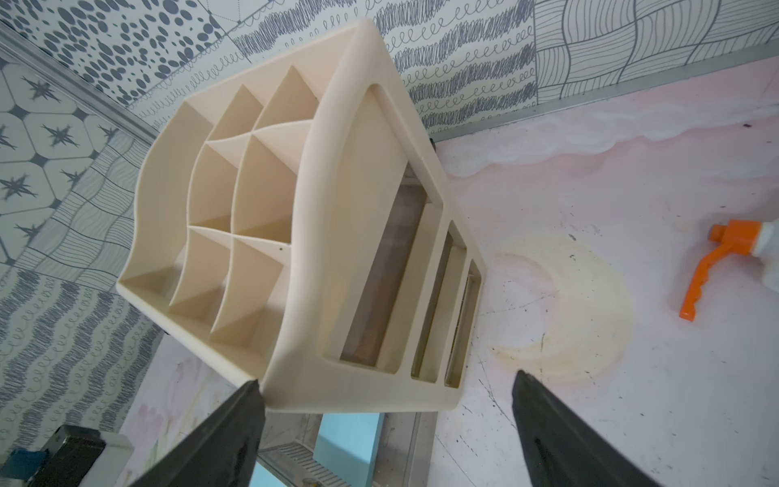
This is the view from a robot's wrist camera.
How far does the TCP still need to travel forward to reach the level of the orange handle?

around 5.5 inches

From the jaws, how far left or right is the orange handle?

right: 10.7 inches

